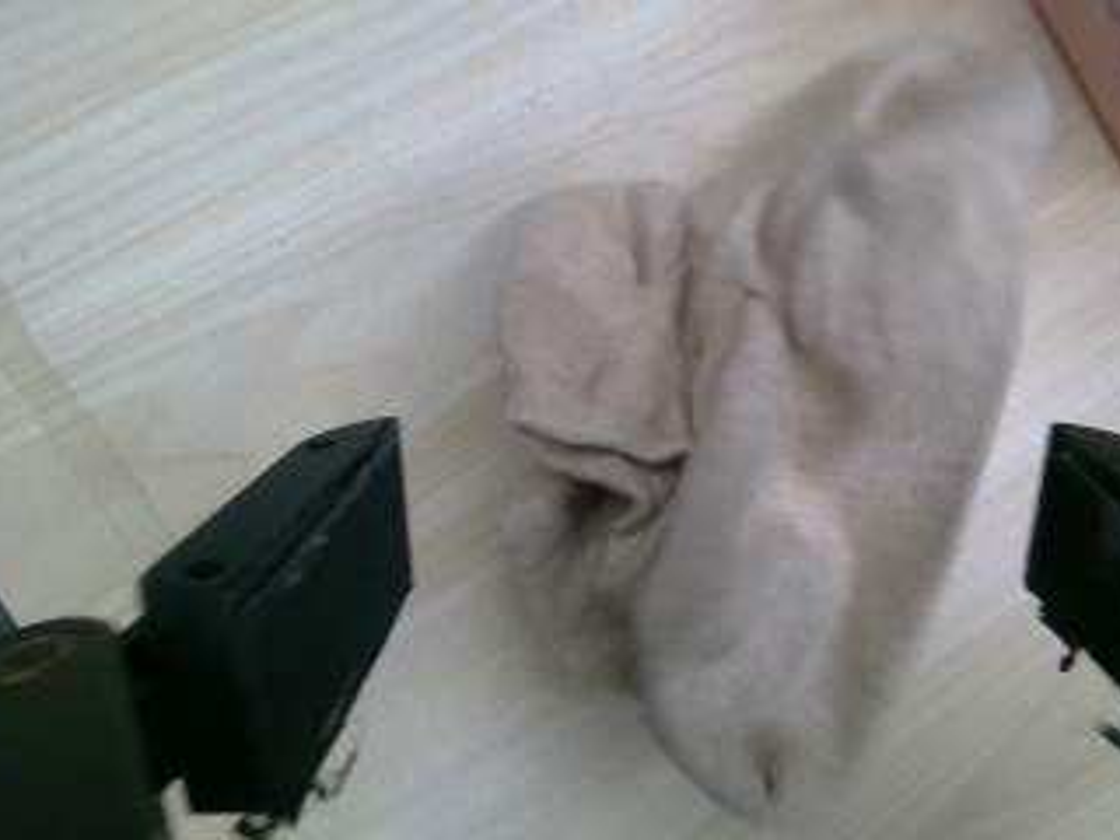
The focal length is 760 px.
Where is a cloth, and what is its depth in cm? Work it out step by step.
Pixel: (761, 327)
Endpoints: (500, 345), (979, 465)
Span in the image = sqrt((979 - 500)^2 + (465 - 345)^2) = 494 px
True span: about 10.6 cm
Depth = focal length * true span / span in the image = 760 * 10.6 / 494 = 16.3 cm
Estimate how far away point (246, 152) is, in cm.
16.8
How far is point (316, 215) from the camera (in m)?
0.170
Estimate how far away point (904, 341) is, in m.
0.157
